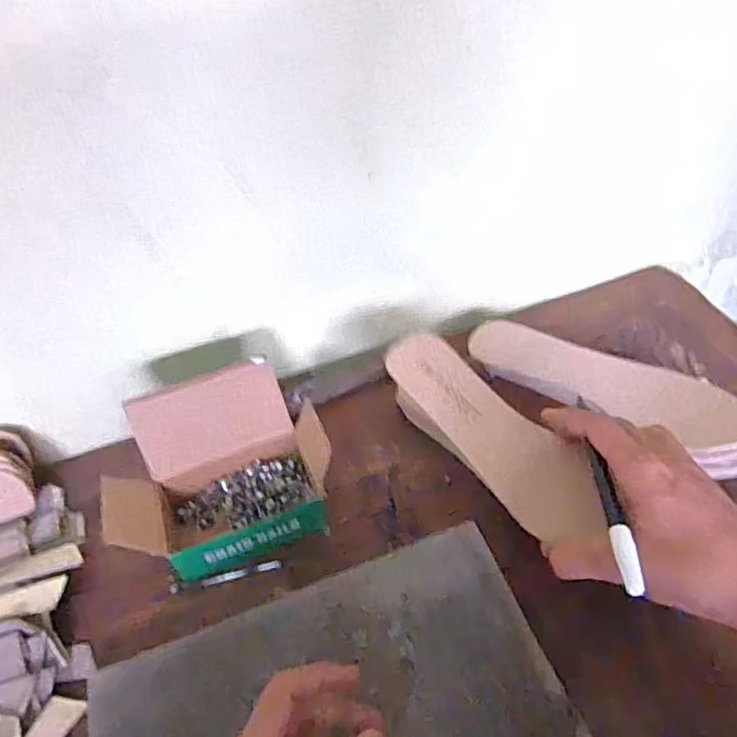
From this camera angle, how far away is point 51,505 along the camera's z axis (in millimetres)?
502

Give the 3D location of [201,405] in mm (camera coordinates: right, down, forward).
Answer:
(-137, 31, 479)

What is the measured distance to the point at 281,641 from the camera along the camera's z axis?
0.40m

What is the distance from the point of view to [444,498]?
48.2 cm

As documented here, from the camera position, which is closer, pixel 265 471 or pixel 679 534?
pixel 679 534

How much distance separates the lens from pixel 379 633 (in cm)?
40.4

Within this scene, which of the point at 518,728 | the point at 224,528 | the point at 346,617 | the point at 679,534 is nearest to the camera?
the point at 679,534

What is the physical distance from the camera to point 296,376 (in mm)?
588

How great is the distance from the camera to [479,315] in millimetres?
625

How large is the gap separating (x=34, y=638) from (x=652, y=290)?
643 mm

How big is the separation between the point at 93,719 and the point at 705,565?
38.2 centimetres

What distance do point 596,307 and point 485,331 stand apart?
5.56 inches

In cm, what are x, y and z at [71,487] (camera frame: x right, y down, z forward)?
(-26.8, 10.7, 52.1)

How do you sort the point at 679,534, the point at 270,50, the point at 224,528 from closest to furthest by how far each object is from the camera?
the point at 679,534
the point at 224,528
the point at 270,50

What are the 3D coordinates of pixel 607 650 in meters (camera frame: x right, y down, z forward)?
(0.166, 0.197, 0.406)

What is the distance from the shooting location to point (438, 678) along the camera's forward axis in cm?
37.8

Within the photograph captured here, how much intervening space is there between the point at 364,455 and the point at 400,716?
0.20 meters

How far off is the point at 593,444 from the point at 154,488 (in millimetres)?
324

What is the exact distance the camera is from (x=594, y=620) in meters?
0.41

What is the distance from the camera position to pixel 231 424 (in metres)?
0.49

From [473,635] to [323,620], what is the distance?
0.348 feet

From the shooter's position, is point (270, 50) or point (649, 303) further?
point (270, 50)

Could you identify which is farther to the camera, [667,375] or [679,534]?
[667,375]
